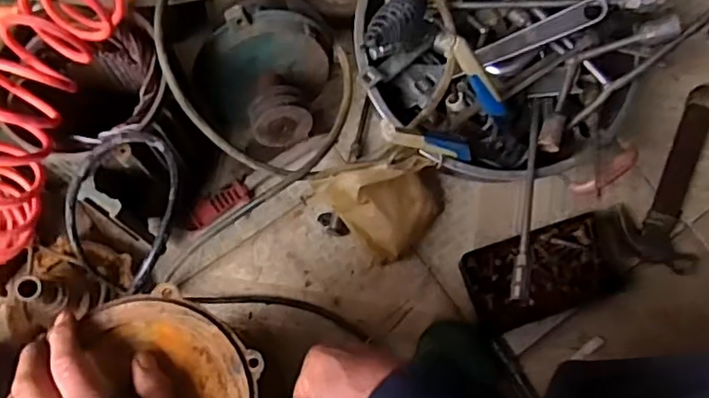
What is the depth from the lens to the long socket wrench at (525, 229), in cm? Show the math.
Opposite edges: (535, 102), (519, 305)
Actual size across the line of sight ~ 21.1 cm
Size in the image = sqrt((535 - 519)**2 + (305 - 102)**2) = 204 px
Focal length ~ 610 px
Distance = focal length * actual size / size in the image = 610 * 21.1 / 204 = 63.1 cm
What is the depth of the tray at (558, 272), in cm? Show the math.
Opposite edges: (468, 298), (629, 245)
Actual size across the line of sight ~ 20.4 cm
Size in the image = sqrt((629 - 468)**2 + (298 - 245)**2) = 169 px
Distance = focal length * actual size / size in the image = 610 * 20.4 / 169 = 73.6 cm
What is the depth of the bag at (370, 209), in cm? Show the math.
Opposite edges: (314, 201), (442, 201)
Actual size across the line of sight ~ 14.7 cm
Size in the image = 442 - 314 = 128 px
Distance = focal length * actual size / size in the image = 610 * 14.7 / 128 = 70.1 cm
